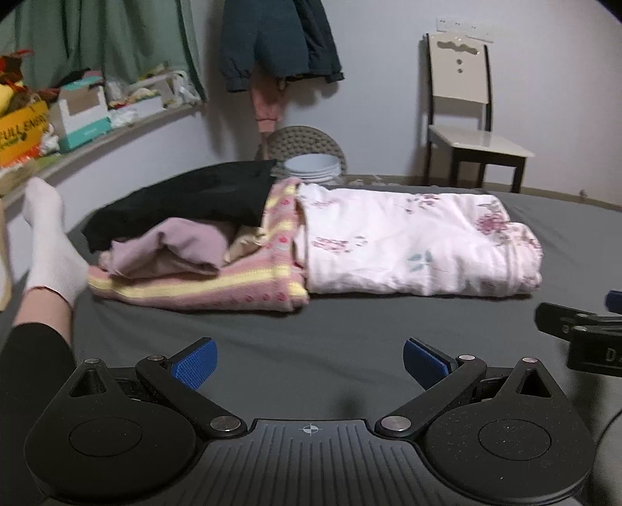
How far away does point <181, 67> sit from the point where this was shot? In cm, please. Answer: Close to 83.0 cm.
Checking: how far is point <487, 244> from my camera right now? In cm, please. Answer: The depth is 25.8 cm.
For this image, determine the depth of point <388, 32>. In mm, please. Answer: Roughly 1037 mm from the viewpoint.
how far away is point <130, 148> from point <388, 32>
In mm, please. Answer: Approximately 1273 mm.
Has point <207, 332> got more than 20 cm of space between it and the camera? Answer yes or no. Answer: yes
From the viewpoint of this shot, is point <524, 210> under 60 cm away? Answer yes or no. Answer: yes
